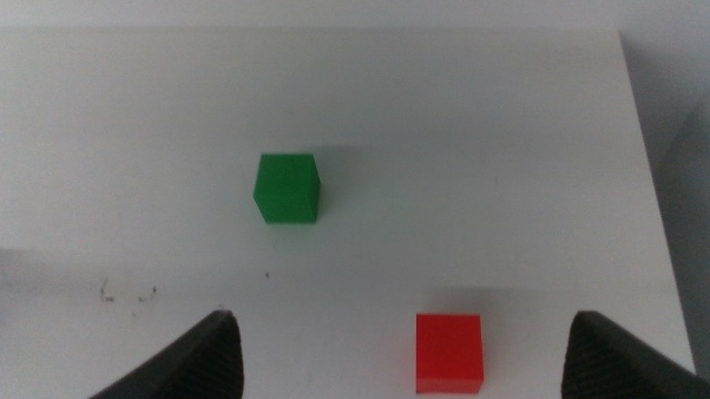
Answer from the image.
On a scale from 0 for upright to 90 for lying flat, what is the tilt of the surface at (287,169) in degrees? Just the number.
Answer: 89
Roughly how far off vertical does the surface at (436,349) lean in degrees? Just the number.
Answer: 89
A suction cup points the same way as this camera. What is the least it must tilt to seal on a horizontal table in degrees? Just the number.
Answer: 31
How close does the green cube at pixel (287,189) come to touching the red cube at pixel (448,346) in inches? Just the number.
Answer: 5
